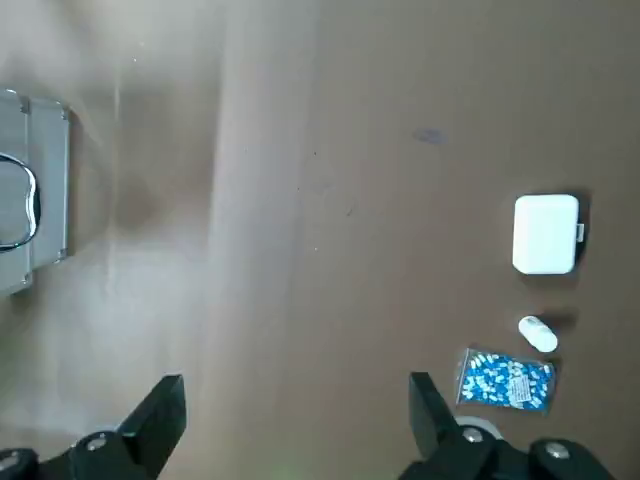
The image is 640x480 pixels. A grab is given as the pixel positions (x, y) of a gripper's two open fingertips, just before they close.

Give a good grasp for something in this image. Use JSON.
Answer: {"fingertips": [[522, 344], [550, 320]]}

